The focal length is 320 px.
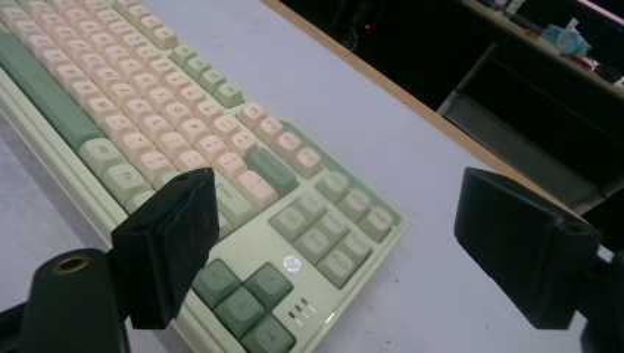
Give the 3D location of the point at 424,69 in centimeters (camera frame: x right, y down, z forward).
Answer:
(59.3, -55.9, 167.1)

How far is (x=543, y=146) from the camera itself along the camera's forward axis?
4.771 ft

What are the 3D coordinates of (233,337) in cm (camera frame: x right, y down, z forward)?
(-3.5, 7.3, 14.4)

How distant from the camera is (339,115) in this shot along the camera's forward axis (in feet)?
1.185

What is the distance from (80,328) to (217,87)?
8.99 inches

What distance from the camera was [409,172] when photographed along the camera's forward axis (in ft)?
1.100

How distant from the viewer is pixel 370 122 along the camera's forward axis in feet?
1.230

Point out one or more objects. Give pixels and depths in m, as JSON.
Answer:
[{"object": "arrow keys", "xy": [245, 302], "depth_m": 0.151}]

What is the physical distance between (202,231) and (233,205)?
99 millimetres

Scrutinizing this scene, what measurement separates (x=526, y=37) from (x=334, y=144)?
1.097 metres

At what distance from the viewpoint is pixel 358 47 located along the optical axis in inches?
76.19

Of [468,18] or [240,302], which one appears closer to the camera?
[240,302]

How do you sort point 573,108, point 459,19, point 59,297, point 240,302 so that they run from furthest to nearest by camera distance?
point 459,19, point 573,108, point 240,302, point 59,297

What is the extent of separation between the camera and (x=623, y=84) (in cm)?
104.0

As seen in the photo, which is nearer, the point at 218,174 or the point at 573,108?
the point at 218,174

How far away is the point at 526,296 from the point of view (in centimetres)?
7.3

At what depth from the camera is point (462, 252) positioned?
280mm

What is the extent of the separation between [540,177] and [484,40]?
2.266ft
